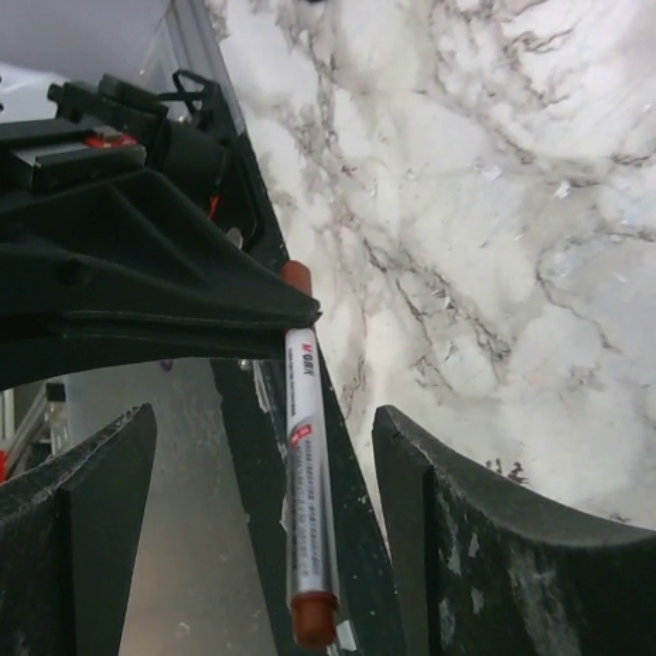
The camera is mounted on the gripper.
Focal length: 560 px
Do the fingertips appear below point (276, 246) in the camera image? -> Yes.
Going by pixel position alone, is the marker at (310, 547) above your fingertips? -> No.
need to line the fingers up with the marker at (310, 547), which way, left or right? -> I'd say right.
